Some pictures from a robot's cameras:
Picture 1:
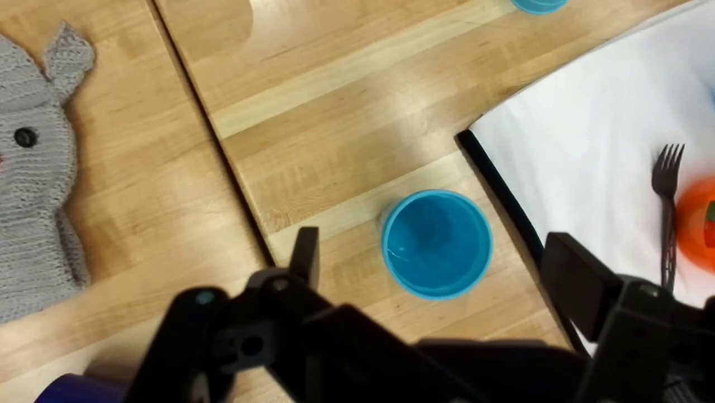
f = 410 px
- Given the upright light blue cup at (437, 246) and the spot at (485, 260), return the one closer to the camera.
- the spot at (485, 260)
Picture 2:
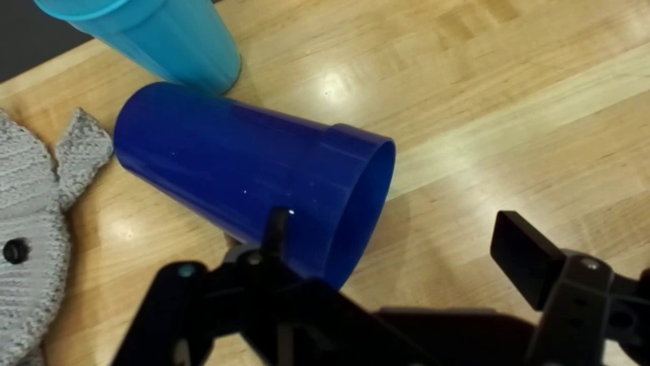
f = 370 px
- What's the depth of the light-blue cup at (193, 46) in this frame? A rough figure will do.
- approx. 218mm
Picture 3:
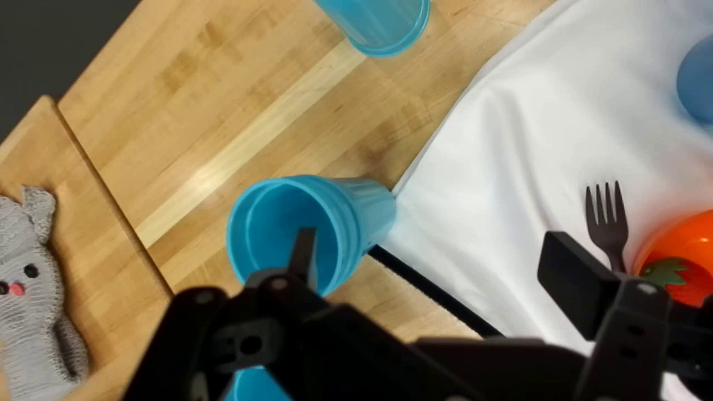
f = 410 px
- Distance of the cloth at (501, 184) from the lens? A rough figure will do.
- approx. 322mm
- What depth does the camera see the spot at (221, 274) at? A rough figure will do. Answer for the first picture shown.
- approx. 403mm
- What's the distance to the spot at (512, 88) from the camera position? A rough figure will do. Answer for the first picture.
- approx. 414mm
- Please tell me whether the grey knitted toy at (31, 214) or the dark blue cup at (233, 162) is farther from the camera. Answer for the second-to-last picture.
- the grey knitted toy
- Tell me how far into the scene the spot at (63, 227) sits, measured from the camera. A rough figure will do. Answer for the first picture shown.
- approx. 380mm
